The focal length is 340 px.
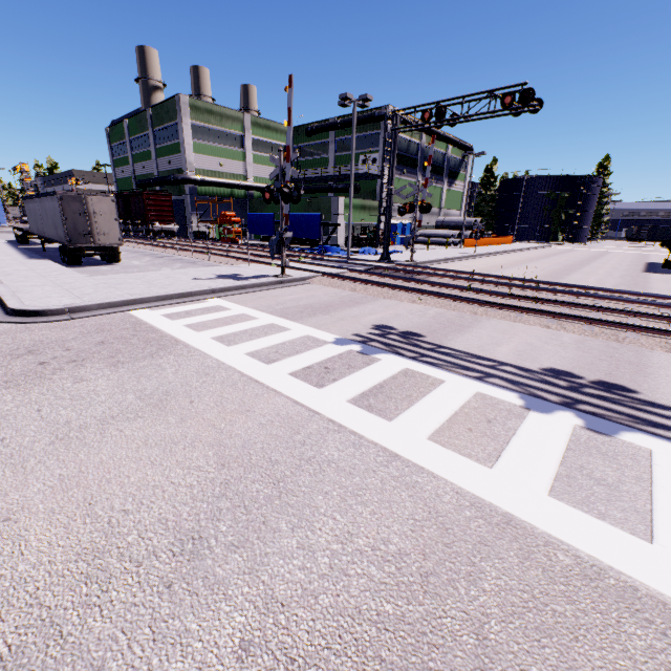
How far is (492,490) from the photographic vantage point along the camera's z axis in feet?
11.9

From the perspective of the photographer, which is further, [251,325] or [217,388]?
[251,325]

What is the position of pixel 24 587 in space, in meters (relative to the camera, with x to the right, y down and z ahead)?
(-2.35, 1.91, 2.54)

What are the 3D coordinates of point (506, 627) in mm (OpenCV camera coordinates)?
(1214, 2069, 2377)

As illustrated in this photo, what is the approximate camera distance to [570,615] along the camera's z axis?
2.46m

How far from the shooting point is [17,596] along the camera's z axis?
2.48 meters

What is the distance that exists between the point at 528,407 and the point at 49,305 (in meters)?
11.8

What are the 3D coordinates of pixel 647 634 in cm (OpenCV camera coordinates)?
(220, 211, 236)

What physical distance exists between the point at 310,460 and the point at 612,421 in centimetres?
452

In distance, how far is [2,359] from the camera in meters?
6.45

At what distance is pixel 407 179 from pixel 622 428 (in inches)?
1759

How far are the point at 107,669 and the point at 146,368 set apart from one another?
4881mm

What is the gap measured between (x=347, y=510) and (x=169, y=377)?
13.5ft

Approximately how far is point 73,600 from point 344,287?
12.6 meters

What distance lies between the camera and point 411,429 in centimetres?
464

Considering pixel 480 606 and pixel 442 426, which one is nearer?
pixel 480 606

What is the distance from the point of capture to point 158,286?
12227mm

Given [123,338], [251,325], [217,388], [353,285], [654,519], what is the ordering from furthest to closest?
[353,285]
[251,325]
[123,338]
[217,388]
[654,519]

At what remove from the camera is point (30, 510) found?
10.5 ft

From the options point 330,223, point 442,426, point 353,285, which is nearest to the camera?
point 442,426

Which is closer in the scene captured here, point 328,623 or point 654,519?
point 328,623

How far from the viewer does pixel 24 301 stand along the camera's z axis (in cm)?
962

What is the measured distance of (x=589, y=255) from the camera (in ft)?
124
